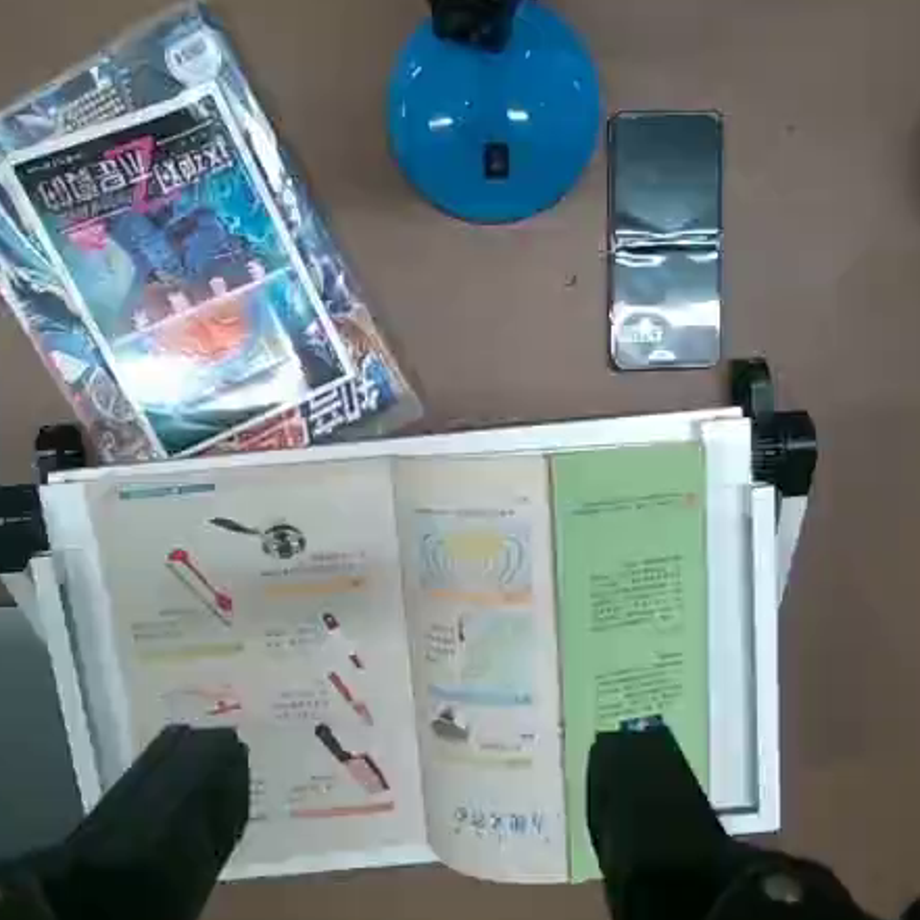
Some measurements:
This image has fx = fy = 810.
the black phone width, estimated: 7.7 centimetres
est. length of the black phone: 16.8 centimetres
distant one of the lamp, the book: the lamp
